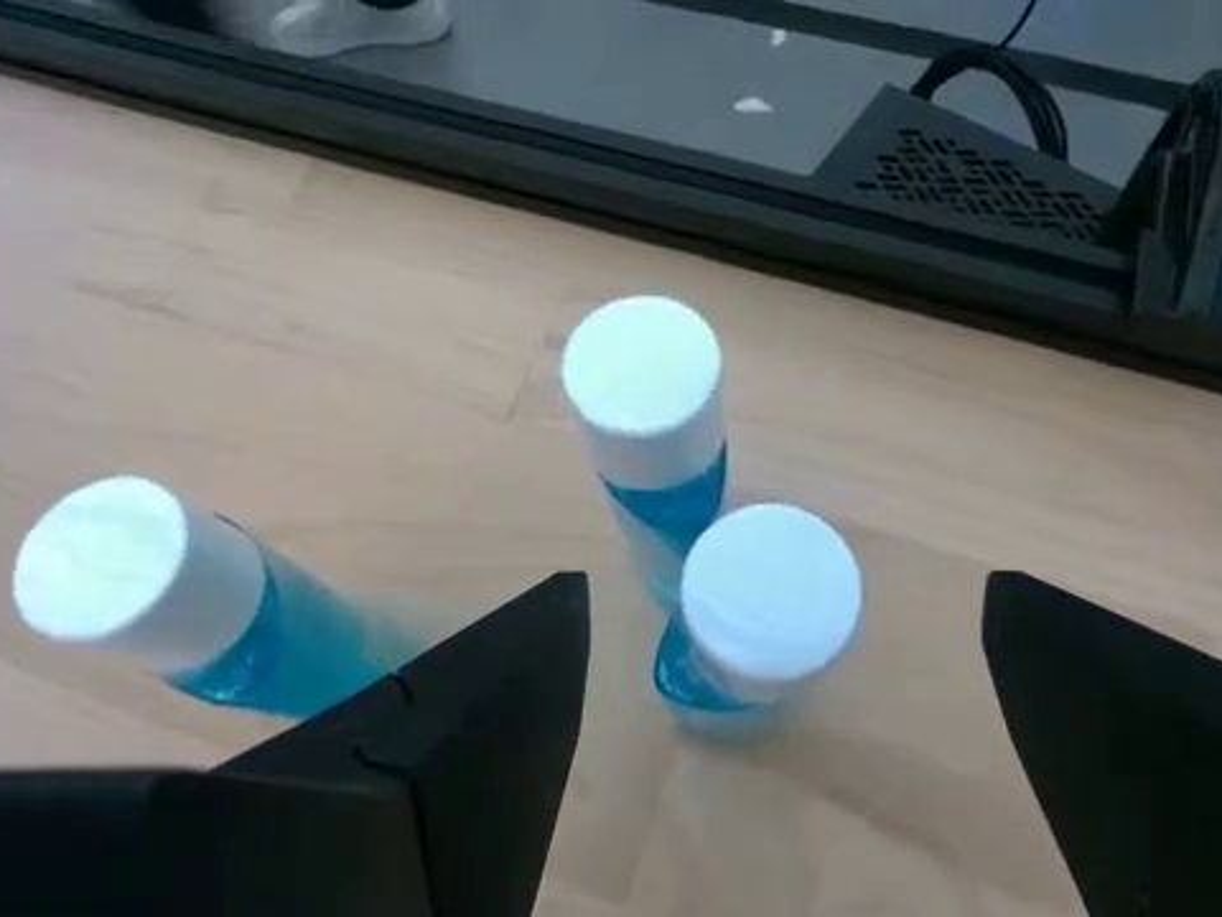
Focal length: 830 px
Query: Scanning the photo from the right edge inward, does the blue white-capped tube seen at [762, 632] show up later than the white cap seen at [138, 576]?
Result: No.
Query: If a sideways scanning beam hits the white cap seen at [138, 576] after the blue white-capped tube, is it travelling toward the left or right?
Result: Left.
